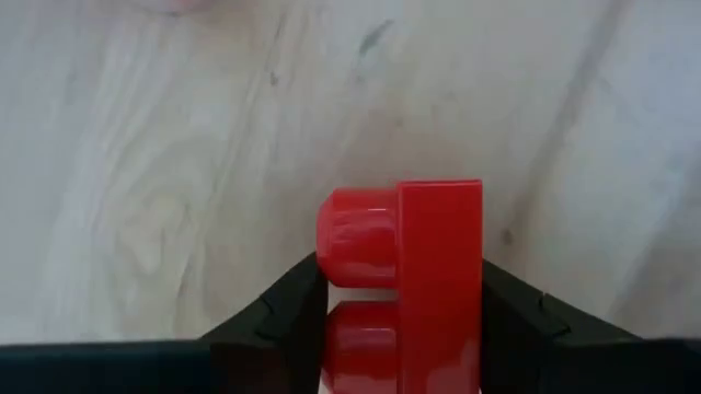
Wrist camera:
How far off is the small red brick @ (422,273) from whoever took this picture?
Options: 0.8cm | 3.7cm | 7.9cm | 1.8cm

7.9cm

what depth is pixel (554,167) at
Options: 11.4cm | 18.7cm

11.4cm

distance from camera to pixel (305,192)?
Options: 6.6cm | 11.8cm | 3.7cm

11.8cm

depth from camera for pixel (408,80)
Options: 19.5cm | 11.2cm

11.2cm

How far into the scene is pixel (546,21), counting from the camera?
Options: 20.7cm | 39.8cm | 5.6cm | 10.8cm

10.8cm

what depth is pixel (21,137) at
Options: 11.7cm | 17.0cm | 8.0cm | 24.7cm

11.7cm

